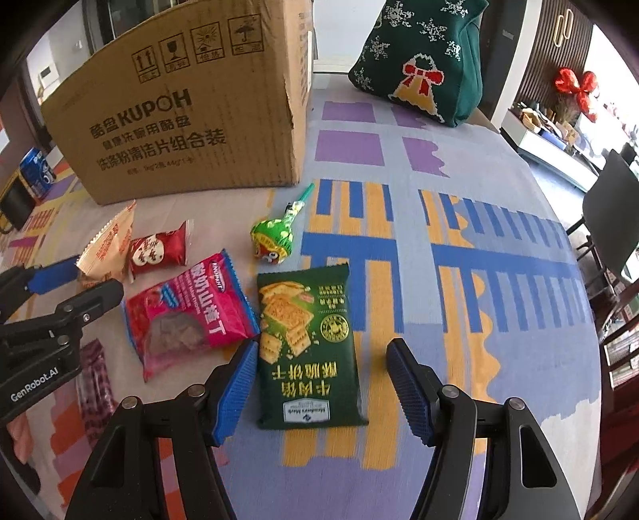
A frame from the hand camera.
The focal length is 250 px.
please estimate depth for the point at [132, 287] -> Approximately 5.3 inches
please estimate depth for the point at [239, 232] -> Approximately 6.2 inches
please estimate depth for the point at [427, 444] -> Approximately 2.4 inches
